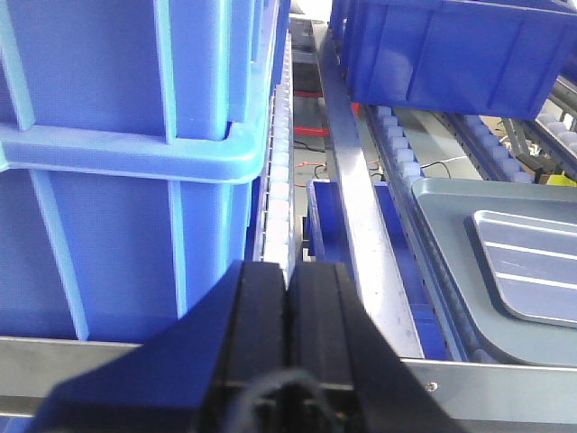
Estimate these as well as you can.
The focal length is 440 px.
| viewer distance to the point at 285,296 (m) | 0.10 |
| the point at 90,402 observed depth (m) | 0.06 |
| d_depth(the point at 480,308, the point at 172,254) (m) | 0.11 |
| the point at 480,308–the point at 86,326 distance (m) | 0.29 |
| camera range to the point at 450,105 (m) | 0.73 |
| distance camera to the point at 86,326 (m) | 0.29 |
